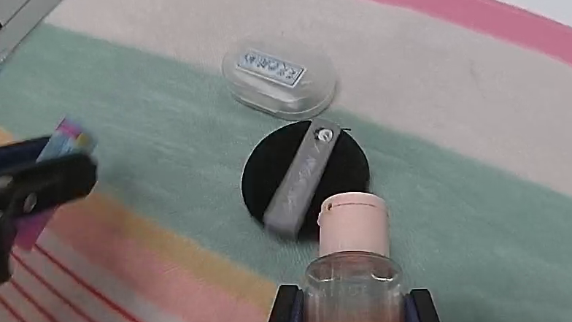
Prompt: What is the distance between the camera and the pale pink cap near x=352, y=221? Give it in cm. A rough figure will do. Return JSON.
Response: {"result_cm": 12}

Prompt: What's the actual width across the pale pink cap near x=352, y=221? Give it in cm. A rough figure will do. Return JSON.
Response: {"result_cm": 2}

